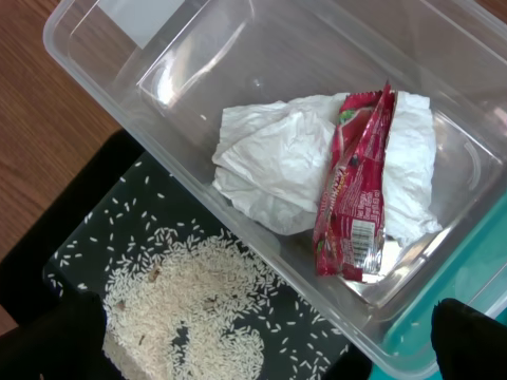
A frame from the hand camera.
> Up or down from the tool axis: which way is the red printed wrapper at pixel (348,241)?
Down.
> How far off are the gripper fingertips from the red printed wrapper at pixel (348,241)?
Approx. 0.152 meters.
